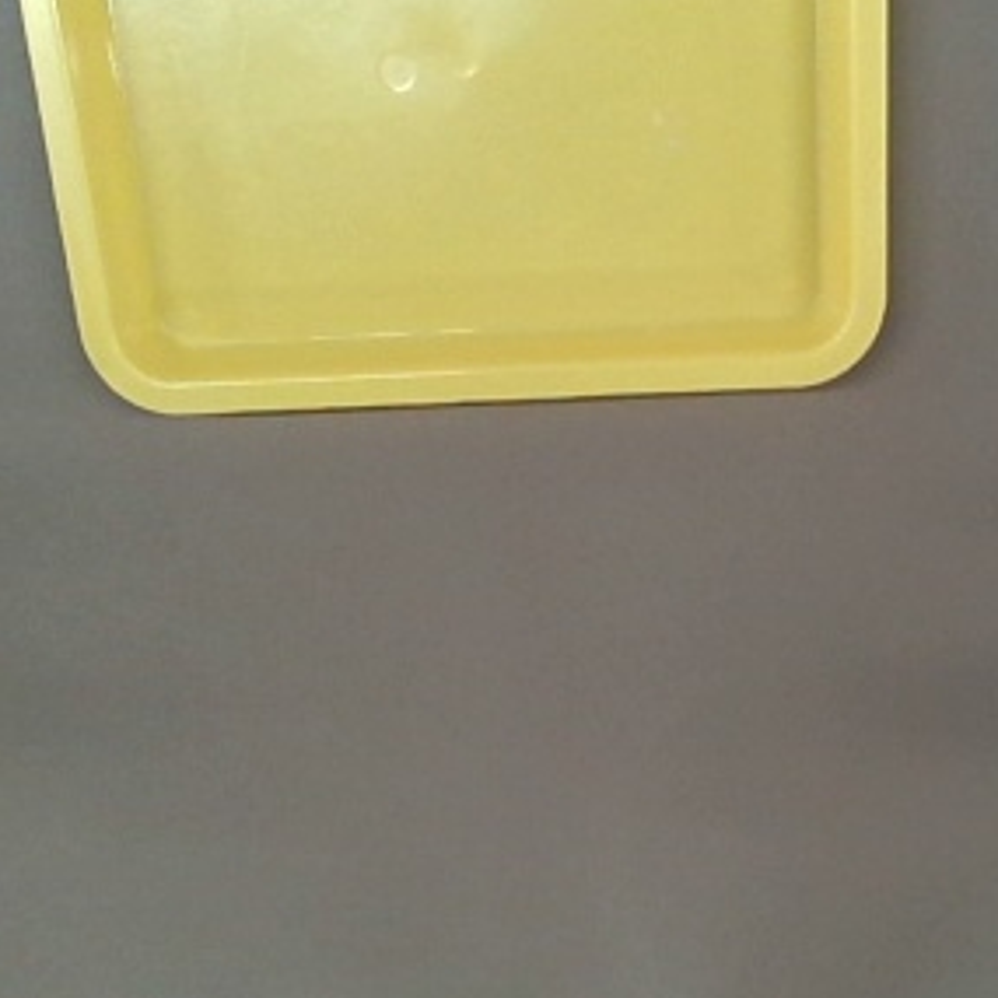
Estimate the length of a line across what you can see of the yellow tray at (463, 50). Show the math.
Actual size ≈ 33.5 cm
Opposite edges: (36, 73), (884, 73)
Size in the image = 884 − 36 = 848 px
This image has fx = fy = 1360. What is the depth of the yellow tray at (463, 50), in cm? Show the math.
Depth = focal length × actual size / size in the image = 1360 × 33.5 / 848 = 53.7 cm
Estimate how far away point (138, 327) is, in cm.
57.8
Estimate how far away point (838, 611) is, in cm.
62.1
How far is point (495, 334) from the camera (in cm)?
58.7
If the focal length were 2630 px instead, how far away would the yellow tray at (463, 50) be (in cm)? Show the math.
Depth = focal length × actual size / size in the image = 2630 × 33.5 / 848 = 103.9 cm
